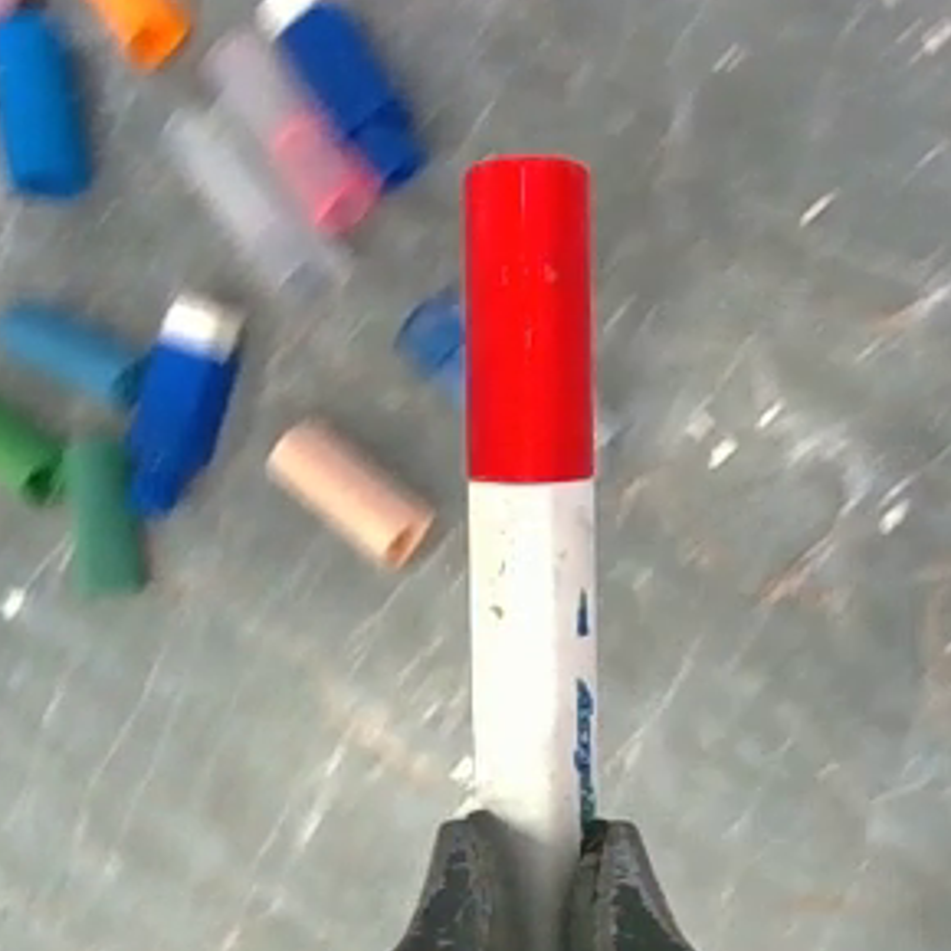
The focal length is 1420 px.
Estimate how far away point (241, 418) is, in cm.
27.4
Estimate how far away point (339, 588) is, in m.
0.27
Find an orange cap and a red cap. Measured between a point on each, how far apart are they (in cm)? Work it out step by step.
Orange cap: at (145, 31), depth ≈ 26.8 cm
Red cap: at (523, 191), depth ≈ 13.1 cm
Offset in the image plane ≈ 11.0 cm
Depth offset = 26.8 - 13.1 = 13.7 cm
Straight-line distance = √(offset in the image plane² + depth offset²) = √(11.0² + 13.7²) = 17.6 cm
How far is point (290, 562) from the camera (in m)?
0.27
